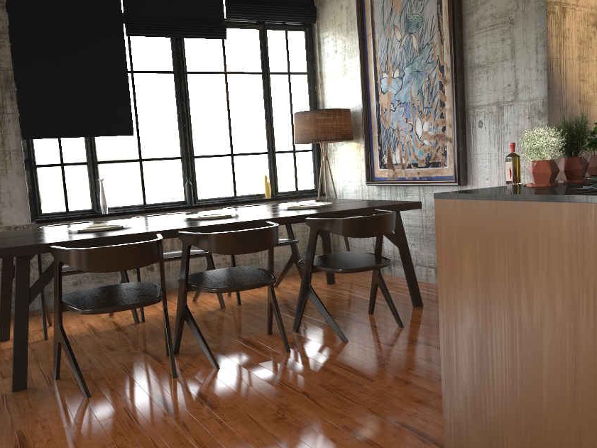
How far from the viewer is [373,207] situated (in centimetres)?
569

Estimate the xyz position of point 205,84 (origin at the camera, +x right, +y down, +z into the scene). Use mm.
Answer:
(-1165, -1741, 7931)

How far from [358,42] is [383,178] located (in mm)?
1652

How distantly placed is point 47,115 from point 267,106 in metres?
2.73

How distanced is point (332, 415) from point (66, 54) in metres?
5.37

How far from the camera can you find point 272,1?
8.21 meters

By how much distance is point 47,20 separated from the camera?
695 cm

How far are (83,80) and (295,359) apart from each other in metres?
4.37

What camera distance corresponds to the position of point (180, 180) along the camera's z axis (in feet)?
25.7

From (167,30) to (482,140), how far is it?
3.93 meters

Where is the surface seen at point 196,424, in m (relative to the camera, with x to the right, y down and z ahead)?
(-0.58, 1.14, 3.55)

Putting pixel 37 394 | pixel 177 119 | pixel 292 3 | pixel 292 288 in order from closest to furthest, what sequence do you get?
pixel 37 394
pixel 292 288
pixel 177 119
pixel 292 3

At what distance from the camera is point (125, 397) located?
13.4 ft

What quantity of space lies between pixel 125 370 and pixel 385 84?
4.41 metres

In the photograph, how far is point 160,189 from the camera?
7.72 meters

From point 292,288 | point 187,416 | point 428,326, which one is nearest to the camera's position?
point 187,416

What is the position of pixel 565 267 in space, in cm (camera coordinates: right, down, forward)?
(97, 16, 228)

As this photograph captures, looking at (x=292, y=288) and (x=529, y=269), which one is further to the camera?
(x=292, y=288)

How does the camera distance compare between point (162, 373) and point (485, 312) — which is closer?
point (485, 312)

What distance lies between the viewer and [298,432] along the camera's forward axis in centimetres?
337

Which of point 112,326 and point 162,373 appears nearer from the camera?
point 162,373

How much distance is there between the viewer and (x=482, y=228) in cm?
263

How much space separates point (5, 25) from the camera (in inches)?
265
